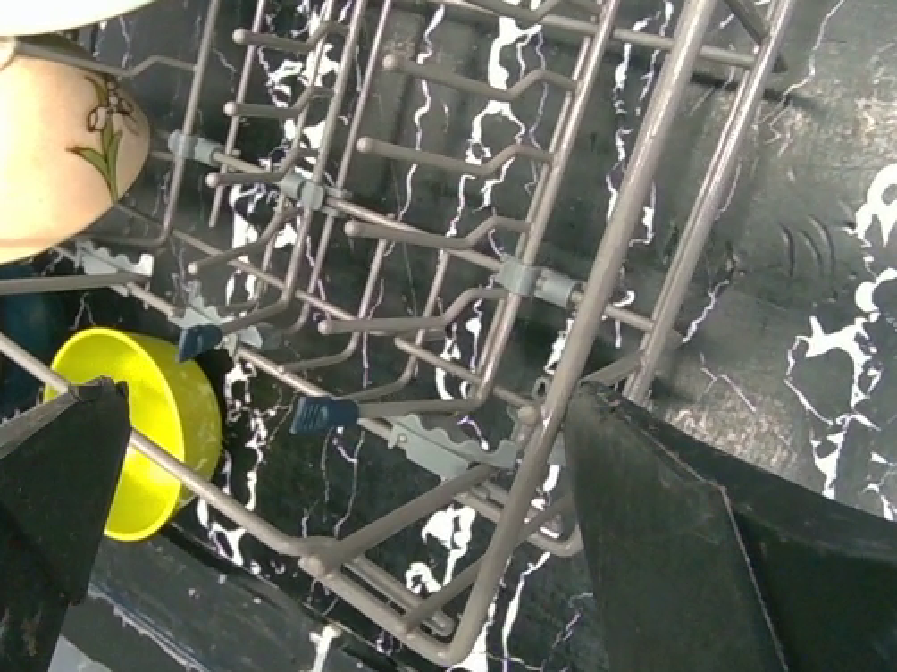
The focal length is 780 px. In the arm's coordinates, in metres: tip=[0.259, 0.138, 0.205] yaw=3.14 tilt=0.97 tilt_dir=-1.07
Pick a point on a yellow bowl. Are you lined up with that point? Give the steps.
Yellow bowl: pixel (170, 399)
Spot straight below the gripper: (625, 324)
Gap right in the image ~ -0.216 m
Gap up in the image ~ -0.045 m
Image right, in the arm's axes = (cos(yaw), sin(yaw)) = (cos(3.14), sin(3.14)) = (-1.000, 0.002)
Image up, in the arm's axes = (-sin(yaw), cos(yaw)) = (-0.002, -1.000)
Move = gap right * image right + gap up * image up = -0.216 * (-1.000, 0.002) + (-0.045) * (-0.002, -1.000) = (0.216, 0.045) m
Target = tip + move = (0.259, 0.138) + (0.216, 0.045) = (0.475, 0.183) m
Length of the move = sqrt(0.216**2 + 0.045**2) = 0.221 m
Lined up (within 0.02 m)? 0.221 >= 0.02, so no
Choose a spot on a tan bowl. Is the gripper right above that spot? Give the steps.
Tan bowl: pixel (13, 131)
Spot straight below the gripper: (625, 324)
Gap right in the image ~ -0.211 m
Gap up in the image ~ 0.078 m
Image right, in the arm's axes = (cos(yaw), sin(yaw)) = (cos(3.14), sin(3.14)) = (-1.000, 0.002)
Image up, in the arm's axes = (-sin(yaw), cos(yaw)) = (-0.002, -1.000)
Move = gap right * image right + gap up * image up = -0.211 * (-1.000, 0.002) + 0.078 * (-0.002, -1.000) = (0.211, -0.078) m
Target = tip + move = (0.259, 0.138) + (0.211, -0.078) = (0.470, 0.060) m
Length of the move = sqrt(0.211**2 + (-0.078)**2) = 0.225 m
Lined up (within 0.02 m)? 0.225 >= 0.02, so no
